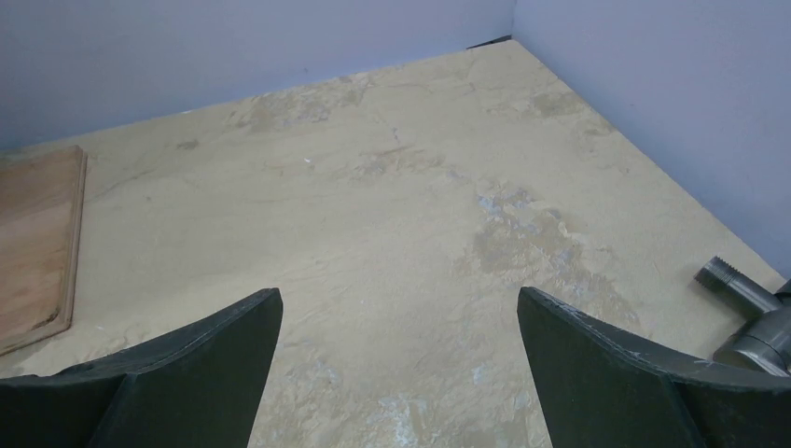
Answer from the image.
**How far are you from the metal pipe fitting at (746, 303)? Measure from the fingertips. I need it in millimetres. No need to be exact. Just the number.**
227

